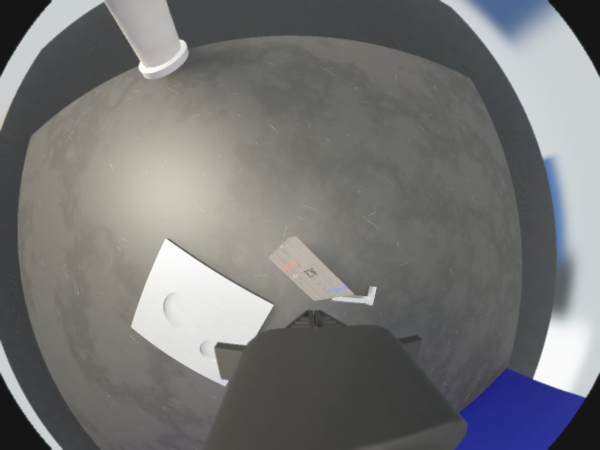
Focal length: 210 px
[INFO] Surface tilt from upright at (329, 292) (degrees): 25
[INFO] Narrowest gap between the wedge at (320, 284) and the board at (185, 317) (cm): 3.3
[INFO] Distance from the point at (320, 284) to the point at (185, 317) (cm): 16.3
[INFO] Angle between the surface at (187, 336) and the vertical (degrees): 90
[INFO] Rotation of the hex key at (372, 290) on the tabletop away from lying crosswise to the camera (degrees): 11
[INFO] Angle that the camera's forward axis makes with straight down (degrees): 10
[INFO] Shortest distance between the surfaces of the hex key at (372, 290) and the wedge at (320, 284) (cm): 0.8
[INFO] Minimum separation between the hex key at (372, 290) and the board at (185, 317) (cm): 6.5
